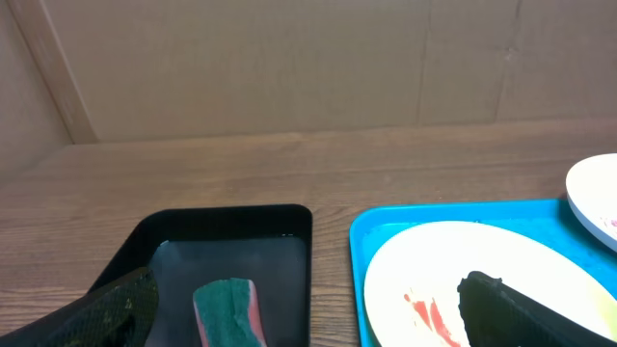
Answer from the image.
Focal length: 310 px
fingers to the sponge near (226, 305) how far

Something like 180 millimeters.

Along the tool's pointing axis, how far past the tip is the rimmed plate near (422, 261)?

160 millimeters ahead.

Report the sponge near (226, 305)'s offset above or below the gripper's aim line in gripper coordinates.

In gripper coordinates, the vertical correction needed to align with the sponge near (226, 305) is 130 millimeters down.

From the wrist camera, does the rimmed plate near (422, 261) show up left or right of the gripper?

It's right for the rimmed plate near (422, 261).

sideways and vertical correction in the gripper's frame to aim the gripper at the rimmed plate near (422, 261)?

Move the gripper 108 millimeters right and 133 millimeters down.

